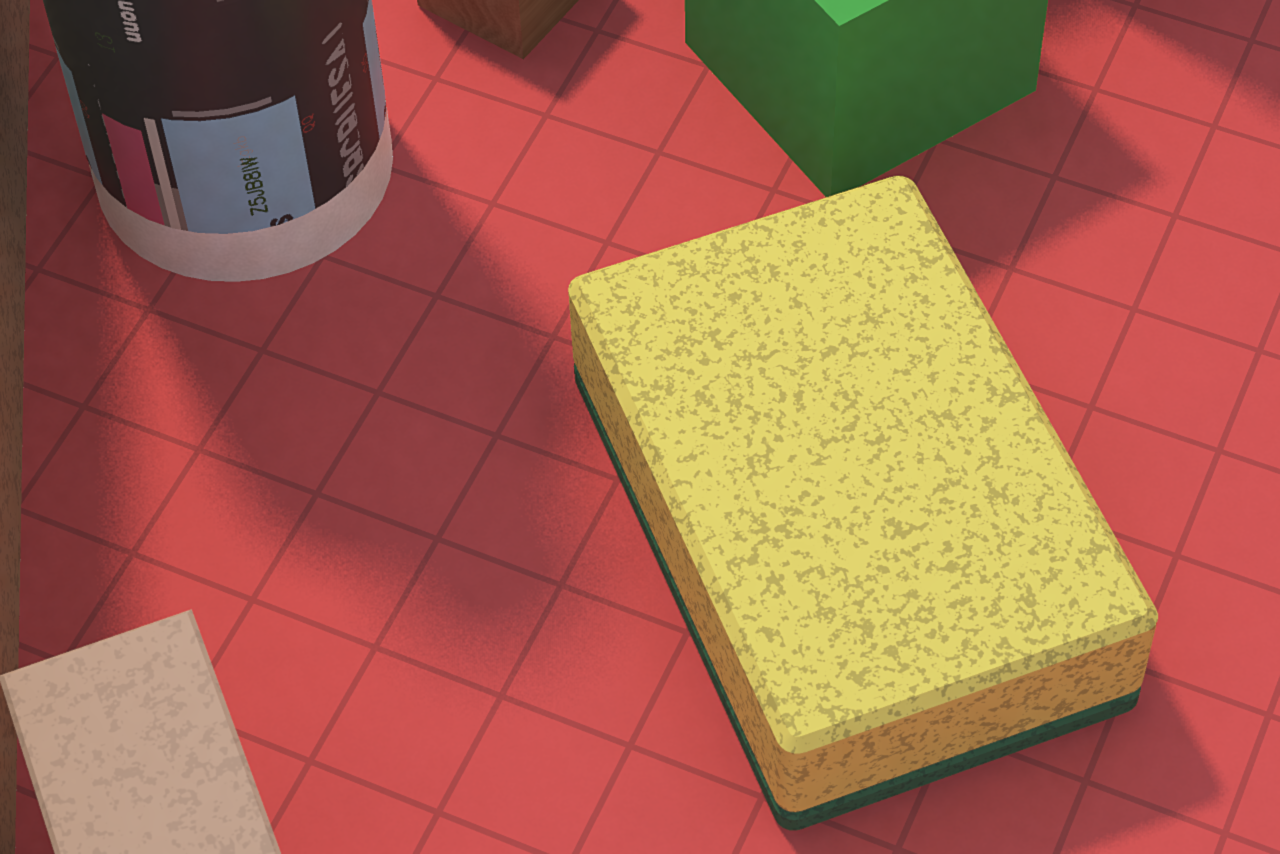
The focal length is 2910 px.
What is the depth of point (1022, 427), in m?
0.504
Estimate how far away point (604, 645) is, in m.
0.516
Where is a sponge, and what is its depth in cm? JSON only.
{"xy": [856, 501], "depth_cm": 49.6}
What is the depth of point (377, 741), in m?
0.506
